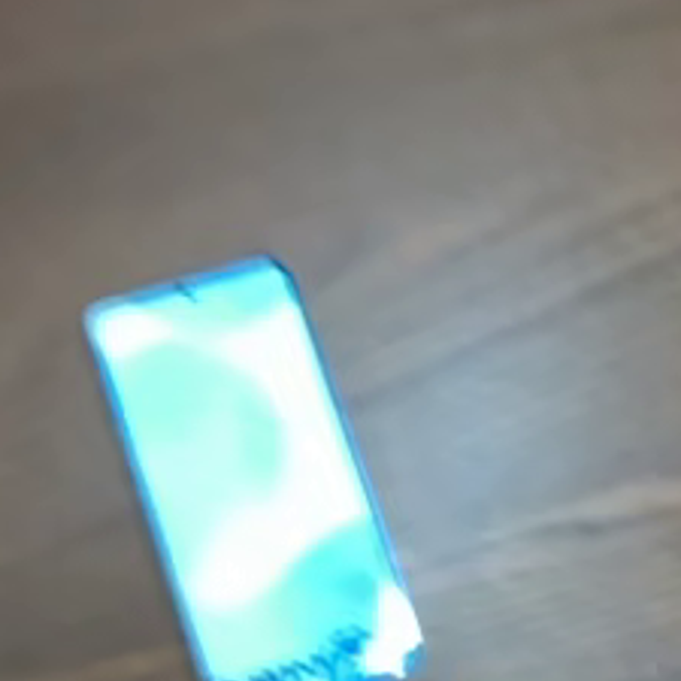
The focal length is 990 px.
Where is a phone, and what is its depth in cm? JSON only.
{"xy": [298, 618], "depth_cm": 34.8}
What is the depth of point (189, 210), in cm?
37.0
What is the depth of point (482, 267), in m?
0.39
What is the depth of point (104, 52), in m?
0.37
